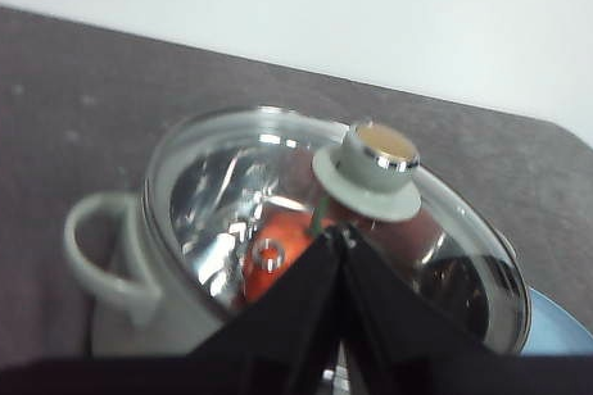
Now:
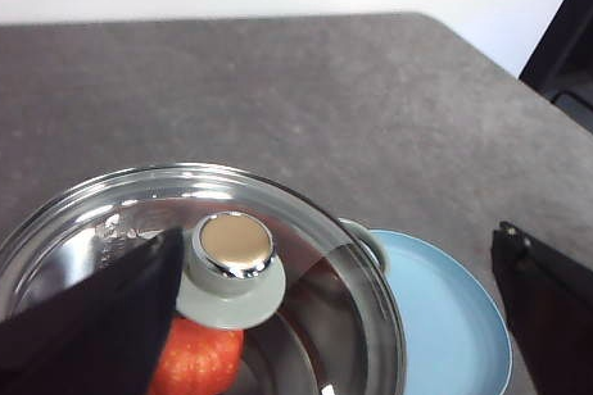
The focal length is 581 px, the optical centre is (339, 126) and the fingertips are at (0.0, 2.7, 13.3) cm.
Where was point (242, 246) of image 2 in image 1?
[390, 145]
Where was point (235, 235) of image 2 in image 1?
[385, 138]
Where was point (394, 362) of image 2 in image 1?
[518, 321]
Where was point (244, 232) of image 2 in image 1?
[393, 139]
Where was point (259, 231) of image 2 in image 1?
[405, 144]
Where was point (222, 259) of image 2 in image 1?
[372, 146]
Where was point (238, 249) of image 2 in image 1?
[386, 146]
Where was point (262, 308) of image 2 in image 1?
[394, 211]
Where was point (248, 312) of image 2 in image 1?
[383, 208]
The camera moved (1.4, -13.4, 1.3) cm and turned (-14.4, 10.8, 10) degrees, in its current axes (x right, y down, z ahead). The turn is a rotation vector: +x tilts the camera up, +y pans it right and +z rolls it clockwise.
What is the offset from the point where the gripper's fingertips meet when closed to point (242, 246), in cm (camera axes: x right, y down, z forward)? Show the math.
Same point in image 1: (390, 145)
Lens distortion: small
Corrected for the turn = (390, 145) rotated by (14.4, -10.8, -10) degrees = (270, -3)
Parallax in y = -3 - 246 = -249 px
Pixels from centre = -3 - 126 = -129 px
Depth = (focal length × move down - pixels from centre × move ahead) / parallax = (581 × (-13.4) - (-129) × 1.3) / (-249) = (-7785.4 - (-167.7)) / (-249) = -7617.7 / (-249) = 30.6 cm
Right of the camera = (x - centre x) × depth / focal length = (242 - 339) × 30.6 / 581 = -5.1 cm
Down from the camera = (y - centre y) × depth / focal length = (246 - 126) × 30.6 / 581 = 6.3 cm
Offset = (right, down, depth) - fingertips = (-5.1, 6.3, 30.6) - (0.0, 2.7, 13.3) = (-5.1, 3.6, 17.3) cm
Would closing now pinch that exact spot? no
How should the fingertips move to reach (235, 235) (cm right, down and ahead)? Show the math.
Same point in image 1: (385, 138)
Lens distortion: small
Corrected for the turn = (385, 138) rotated by (14.4, -10.8, -10) degrees = (263, -9)
Parallax in y = -9 - 235 = -244 px
Pixels from centre = -9 - 126 = -135 px
Depth = (focal length × move down - pixels from centre × move ahead) / parallax = (581 × (-13.4) - (-135) × 1.3) / (-244) = (-7785.4 - (-175.5)) / (-244) = -7609.9 / (-244) = 31.2 cm
Right of the camera = (x - centre x) × depth / focal length = (235 - 339) × 31.2 / 581 = -5.6 cm
Down from the camera = (y - centre y) × depth / focal length = (235 - 126) × 31.2 / 581 = 5.9 cm
Offset = (right, down, depth) - fingertips = (-5.6, 5.9, 31.2) - (0.0, 2.7, 13.3) = (-5.6, 3.2, 17.9) cm
Would closing now pinch that exact spot? no
